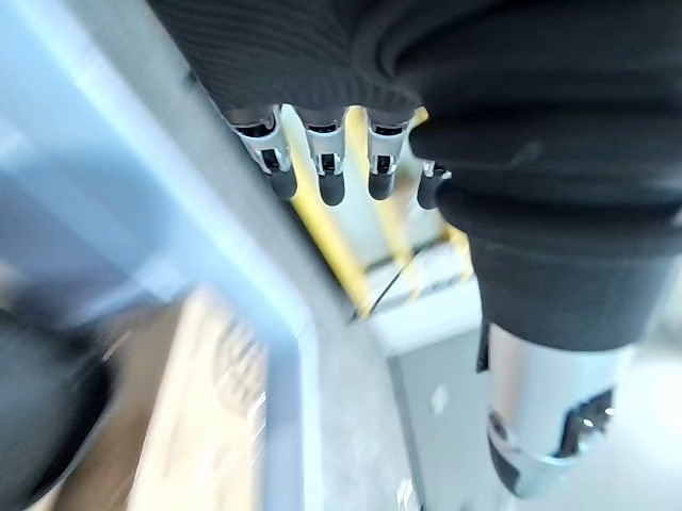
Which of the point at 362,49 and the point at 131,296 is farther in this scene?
the point at 131,296

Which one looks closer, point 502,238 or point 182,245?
point 502,238

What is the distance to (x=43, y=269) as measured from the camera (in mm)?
274

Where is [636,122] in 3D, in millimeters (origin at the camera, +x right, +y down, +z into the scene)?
(39, -21, 45)

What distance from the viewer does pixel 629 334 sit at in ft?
0.22

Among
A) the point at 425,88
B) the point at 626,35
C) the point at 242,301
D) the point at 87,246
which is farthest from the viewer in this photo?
the point at 242,301

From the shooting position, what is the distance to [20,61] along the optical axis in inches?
7.97

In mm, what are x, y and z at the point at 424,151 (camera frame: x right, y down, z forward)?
(16, -25, 69)

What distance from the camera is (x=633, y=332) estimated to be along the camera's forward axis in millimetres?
67

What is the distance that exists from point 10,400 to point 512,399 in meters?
0.23

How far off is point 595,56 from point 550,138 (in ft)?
0.04

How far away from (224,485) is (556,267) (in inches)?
11.35

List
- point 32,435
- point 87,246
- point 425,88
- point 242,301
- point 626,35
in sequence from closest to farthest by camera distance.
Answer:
point 626,35
point 425,88
point 32,435
point 87,246
point 242,301

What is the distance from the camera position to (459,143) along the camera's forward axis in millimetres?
60

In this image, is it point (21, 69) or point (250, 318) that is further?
point (250, 318)

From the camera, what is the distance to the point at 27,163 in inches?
9.30

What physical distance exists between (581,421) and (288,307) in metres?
0.36

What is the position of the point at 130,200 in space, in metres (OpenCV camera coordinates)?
(-0.181, -0.062, 0.278)

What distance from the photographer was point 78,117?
23.2cm

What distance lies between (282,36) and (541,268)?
0.07 metres

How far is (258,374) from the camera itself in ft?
1.24

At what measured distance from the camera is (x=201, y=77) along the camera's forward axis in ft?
0.28
